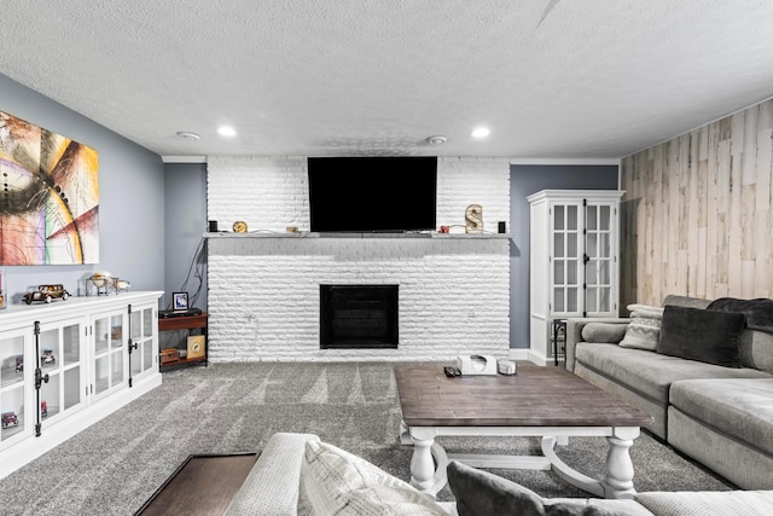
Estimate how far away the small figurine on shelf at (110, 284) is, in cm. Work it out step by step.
Edges: (85, 283), (130, 283)
Actual size ≈ 38.9 cm
Size in pixels = 130 - 85 = 45 px
Focal length ≈ 400 px
Distance from the camera = focal length × actual size / size in pixels = 400 × 38.9 / 45 = 345.8 cm
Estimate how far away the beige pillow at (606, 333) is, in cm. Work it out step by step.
Edges: (581, 331), (624, 334)
Actual size ≈ 38.7 cm
Size in pixels = √((624 - 581)² + (334 - 331)²) = 43 px
Distance from the camera = focal length × actual size / size in pixels = 400 × 38.7 / 43 = 360.0 cm
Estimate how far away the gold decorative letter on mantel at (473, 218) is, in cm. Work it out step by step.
Edges: (472, 203), (474, 233)
Actual size ≈ 35.5 cm
Size in pixels = √((474 - 472)² + (233 - 203)²) = 30 px
Distance from the camera = focal length × actual size / size in pixels = 400 × 35.5 / 30 = 473.3 cm
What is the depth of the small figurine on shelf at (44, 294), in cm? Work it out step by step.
Edges: (22, 299), (71, 295)
Actual size ≈ 33.8 cm
Size in pixels = √((71 - 22)² + (299 - 295)²) = 49 px
Distance from the camera = focal length × actual size / size in pixels = 400 × 33.8 / 49 = 275.9 cm
